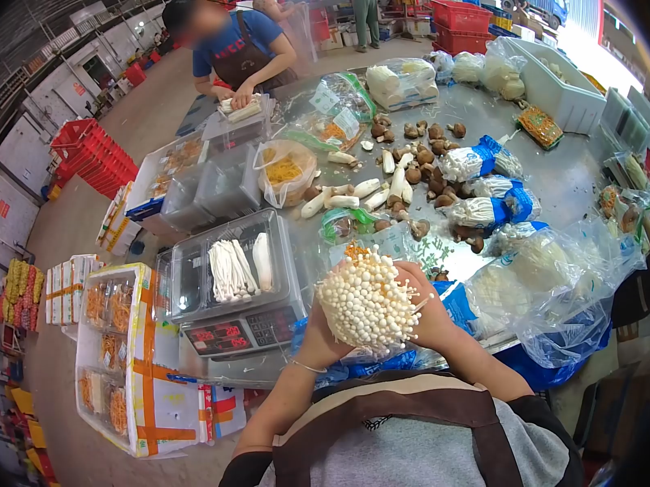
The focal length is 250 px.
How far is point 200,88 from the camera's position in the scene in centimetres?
89.8

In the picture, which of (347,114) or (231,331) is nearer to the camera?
(231,331)

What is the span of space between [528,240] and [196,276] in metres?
0.771

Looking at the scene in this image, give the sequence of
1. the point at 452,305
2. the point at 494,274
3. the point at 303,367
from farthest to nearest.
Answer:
the point at 494,274
the point at 452,305
the point at 303,367

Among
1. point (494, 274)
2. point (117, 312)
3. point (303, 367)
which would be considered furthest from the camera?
point (117, 312)

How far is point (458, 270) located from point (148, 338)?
33.34 inches

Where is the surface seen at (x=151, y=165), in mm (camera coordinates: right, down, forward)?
(-1039, -471, 1183)

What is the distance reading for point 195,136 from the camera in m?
1.106

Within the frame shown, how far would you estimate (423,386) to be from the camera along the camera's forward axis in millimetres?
218

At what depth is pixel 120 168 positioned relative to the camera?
2325 mm

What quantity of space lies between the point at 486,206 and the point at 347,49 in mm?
3826

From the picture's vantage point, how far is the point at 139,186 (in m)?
1.137

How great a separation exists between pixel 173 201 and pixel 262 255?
486mm

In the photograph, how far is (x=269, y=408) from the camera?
302 millimetres

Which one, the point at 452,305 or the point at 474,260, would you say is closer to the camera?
the point at 452,305

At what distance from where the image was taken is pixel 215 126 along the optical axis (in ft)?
2.953

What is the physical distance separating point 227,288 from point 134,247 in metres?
2.197

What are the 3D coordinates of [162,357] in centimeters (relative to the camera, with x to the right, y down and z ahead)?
(-47.3, 34.0, 56.2)

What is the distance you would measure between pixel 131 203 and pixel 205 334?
3.481ft

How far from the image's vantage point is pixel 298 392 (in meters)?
0.311

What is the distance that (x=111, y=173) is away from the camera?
217.6cm

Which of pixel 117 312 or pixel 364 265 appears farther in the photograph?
pixel 117 312

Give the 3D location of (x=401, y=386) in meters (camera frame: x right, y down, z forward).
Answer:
(0.083, 0.150, 0.223)
